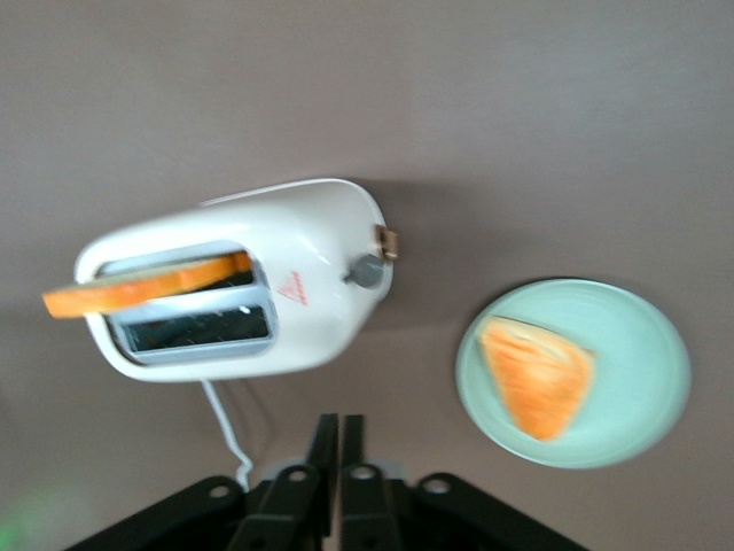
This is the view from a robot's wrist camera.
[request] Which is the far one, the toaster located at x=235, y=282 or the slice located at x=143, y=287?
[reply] the toaster
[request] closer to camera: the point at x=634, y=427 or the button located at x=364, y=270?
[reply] the button located at x=364, y=270
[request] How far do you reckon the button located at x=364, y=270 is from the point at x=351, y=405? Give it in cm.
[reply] 25.4cm
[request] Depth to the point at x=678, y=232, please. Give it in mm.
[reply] 383mm
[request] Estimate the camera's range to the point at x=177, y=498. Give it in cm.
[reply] 9.9cm
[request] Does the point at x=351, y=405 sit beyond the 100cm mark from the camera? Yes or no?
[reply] no
